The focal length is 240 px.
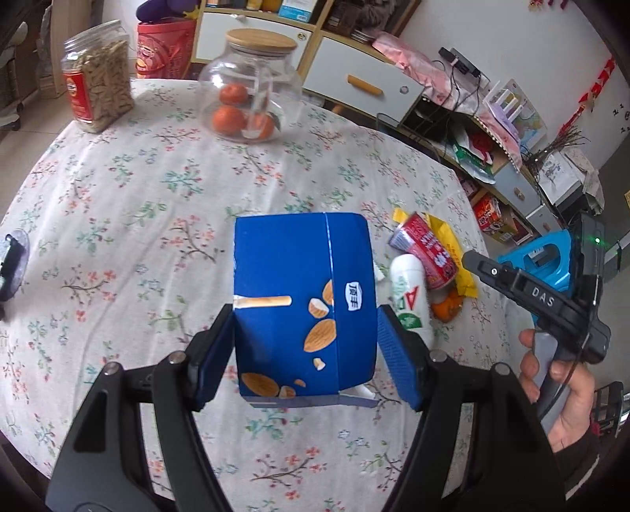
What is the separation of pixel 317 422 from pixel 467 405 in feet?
0.665

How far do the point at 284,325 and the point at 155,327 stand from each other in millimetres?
115

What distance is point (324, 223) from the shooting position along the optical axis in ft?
0.387

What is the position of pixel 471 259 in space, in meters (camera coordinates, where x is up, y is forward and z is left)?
(-0.010, 0.184, -0.152)

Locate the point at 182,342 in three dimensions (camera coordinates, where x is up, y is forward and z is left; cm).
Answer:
(-6.9, 15.2, 9.1)

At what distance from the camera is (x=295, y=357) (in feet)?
0.324

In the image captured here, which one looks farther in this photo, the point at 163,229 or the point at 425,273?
the point at 425,273

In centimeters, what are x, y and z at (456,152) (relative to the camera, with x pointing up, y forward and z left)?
(40.0, 81.1, -63.2)

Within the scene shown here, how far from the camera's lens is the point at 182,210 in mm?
202

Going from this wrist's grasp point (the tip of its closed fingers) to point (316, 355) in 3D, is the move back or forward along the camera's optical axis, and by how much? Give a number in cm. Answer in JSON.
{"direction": "back", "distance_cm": 3.1}

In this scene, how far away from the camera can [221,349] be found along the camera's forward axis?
86 mm

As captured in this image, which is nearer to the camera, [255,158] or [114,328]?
[114,328]

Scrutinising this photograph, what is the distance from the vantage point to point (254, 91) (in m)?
0.183

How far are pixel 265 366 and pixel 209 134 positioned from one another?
0.890 feet

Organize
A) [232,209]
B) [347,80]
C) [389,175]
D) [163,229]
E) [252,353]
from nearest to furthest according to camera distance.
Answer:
[252,353] < [163,229] < [232,209] < [389,175] < [347,80]

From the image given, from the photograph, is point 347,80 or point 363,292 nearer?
point 363,292

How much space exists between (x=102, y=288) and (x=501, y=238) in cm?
157.9

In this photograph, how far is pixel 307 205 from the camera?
256 millimetres

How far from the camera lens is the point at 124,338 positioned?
0.441 feet

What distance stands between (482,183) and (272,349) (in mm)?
1203

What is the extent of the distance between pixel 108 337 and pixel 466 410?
37.8cm

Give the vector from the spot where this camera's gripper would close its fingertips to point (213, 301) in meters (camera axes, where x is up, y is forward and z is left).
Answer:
(-0.007, 0.045, 0.071)

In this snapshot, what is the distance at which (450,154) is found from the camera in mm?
811

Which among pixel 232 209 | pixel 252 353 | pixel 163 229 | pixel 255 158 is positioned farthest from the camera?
pixel 255 158

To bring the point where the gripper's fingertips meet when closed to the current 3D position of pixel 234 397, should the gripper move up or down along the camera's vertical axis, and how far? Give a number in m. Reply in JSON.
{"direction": "down", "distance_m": 0.074}

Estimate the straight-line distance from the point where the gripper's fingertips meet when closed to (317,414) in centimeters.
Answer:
10.3

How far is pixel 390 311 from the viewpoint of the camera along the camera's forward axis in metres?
0.104
